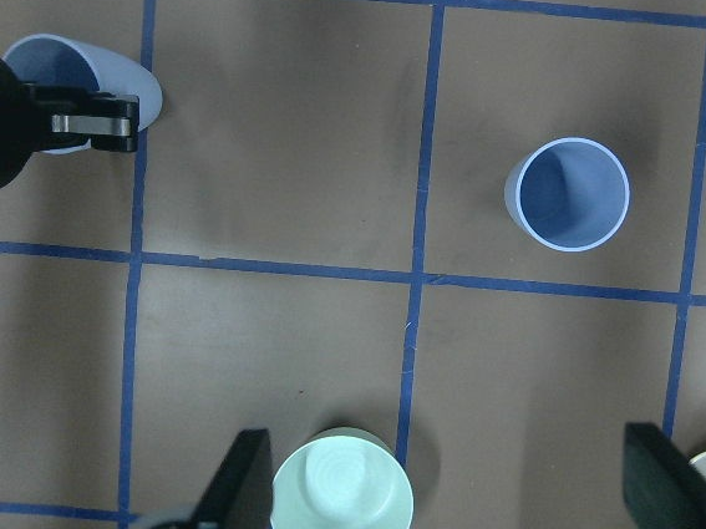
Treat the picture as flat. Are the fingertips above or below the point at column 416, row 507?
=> The fingertips appear above the point at column 416, row 507 in the picture.
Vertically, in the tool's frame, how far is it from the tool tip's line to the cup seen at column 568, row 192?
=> A correction of 2.1in up.
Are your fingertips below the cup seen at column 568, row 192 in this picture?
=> Yes.
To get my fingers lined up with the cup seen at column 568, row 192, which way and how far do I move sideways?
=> 5.1in right or so.
